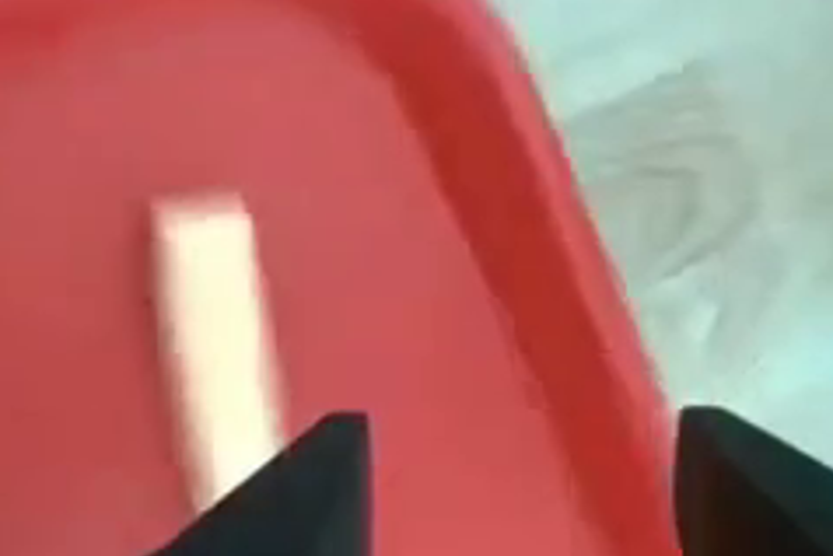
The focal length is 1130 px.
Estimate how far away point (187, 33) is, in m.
0.236
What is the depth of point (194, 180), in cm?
23.4
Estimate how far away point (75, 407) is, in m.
0.222
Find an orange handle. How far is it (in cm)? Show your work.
Position in the image: (211, 340)
Edge pixels: (166, 358), (269, 341)
Size in the image = √((269 - 166)² + (358 - 341)²) = 104 px
Physical size ≈ 2.2 cm
Distance from the camera = focal length · physical size / size in the image = 1130 · 2.2 / 104 = 23.9 cm
